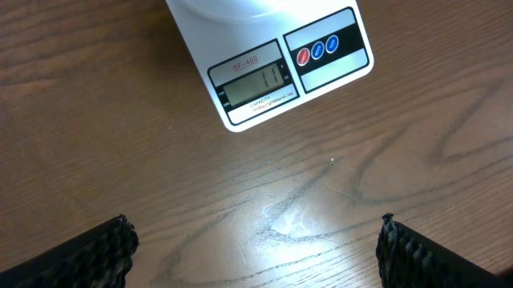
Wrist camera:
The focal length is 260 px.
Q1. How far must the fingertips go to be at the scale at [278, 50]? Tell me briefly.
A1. About 0.176 meters straight-line.

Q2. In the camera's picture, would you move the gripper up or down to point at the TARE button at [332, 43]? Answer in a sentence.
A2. It has to go up to point at the TARE button at [332, 43].

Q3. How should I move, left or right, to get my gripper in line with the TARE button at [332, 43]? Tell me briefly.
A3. Right for the TARE button at [332, 43].

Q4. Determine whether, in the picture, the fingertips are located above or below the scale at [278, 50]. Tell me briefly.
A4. In the picture, the fingertips are below the scale at [278, 50].

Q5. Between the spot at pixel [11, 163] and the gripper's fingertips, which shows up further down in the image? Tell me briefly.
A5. In the image, the gripper's fingertips appear further down.

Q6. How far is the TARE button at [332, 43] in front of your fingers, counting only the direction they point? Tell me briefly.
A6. 0.178 meters in the pointing direction.

